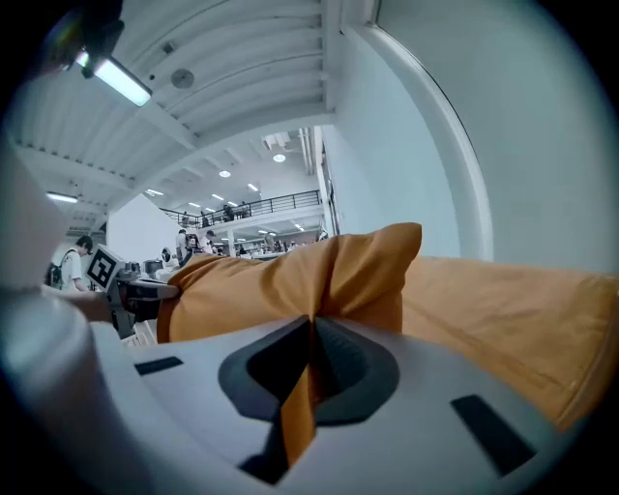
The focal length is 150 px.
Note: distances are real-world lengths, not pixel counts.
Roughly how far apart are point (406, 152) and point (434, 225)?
0.36 m

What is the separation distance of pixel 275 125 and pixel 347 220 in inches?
64.22

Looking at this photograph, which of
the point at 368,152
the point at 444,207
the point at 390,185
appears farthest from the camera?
the point at 368,152

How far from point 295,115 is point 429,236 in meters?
1.94

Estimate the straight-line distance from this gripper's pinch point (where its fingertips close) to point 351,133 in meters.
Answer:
1.57

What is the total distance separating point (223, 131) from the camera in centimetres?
149.9

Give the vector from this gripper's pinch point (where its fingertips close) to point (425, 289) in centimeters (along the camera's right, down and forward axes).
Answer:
(47.9, 13.8, 38.8)

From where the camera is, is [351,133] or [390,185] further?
[351,133]

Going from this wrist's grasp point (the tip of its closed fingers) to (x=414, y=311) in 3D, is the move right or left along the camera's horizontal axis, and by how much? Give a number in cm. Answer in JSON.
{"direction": "right", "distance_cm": 49.8}

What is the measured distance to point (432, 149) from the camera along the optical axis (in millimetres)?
376

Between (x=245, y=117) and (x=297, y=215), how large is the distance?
442.7 cm

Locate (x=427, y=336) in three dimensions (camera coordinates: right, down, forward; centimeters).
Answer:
(49.9, 39.9, 45.4)

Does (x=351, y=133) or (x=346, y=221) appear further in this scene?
(x=346, y=221)

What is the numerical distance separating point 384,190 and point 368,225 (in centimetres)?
45.0

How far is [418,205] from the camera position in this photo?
55.2 centimetres

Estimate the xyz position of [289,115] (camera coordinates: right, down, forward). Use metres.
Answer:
(-0.260, -1.586, 1.452)

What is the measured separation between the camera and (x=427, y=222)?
0.51 metres

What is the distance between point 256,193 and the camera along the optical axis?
5.64 m

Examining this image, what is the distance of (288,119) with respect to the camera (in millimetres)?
1456

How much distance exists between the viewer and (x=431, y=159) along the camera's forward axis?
1.308 feet

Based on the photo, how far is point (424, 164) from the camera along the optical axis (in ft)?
1.48

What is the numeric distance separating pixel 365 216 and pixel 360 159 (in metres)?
0.53

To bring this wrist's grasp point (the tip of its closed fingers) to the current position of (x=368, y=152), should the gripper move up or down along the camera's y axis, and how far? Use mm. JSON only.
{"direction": "up", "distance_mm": 738}

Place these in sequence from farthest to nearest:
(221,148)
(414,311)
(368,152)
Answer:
1. (221,148)
2. (368,152)
3. (414,311)

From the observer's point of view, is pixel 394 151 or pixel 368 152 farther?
pixel 368 152

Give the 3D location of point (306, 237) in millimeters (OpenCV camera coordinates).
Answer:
(-197, -257, 6283)

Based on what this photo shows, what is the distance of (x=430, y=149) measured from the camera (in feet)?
1.27
